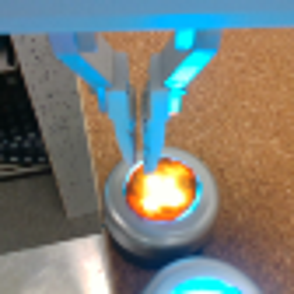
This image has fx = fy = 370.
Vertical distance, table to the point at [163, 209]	4.1 cm.
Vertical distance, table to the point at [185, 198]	4.2 cm.
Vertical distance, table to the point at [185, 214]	4.0 cm.
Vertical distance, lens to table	21.9 cm.
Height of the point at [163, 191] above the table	4.3 cm.
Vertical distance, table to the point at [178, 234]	3.7 cm.
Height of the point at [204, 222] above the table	3.6 cm.
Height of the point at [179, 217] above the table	4.0 cm.
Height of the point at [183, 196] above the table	4.2 cm.
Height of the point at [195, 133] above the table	0.0 cm.
